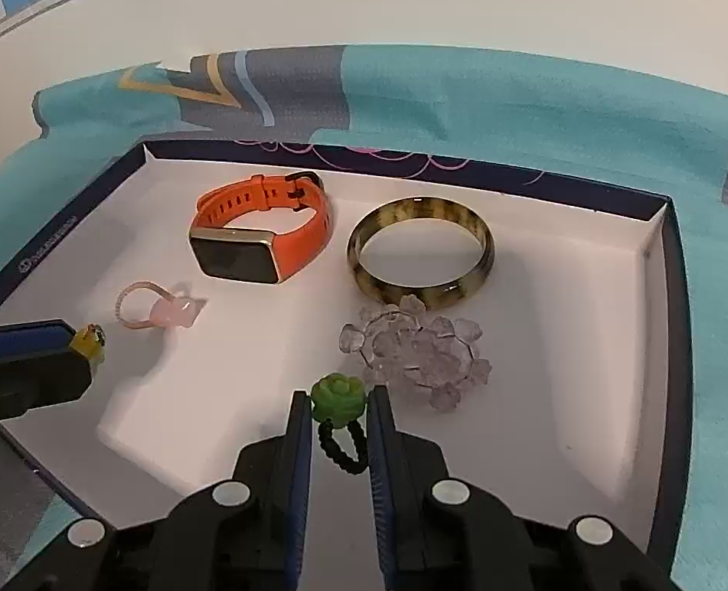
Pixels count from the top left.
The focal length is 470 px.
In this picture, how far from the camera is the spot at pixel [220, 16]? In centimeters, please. about 31 cm
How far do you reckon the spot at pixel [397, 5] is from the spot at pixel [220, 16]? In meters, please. about 0.15 m
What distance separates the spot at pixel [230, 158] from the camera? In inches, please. about 10 in
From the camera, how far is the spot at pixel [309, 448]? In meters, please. about 0.10 m
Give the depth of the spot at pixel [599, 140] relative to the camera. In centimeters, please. about 24 cm
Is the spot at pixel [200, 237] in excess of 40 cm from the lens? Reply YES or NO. NO
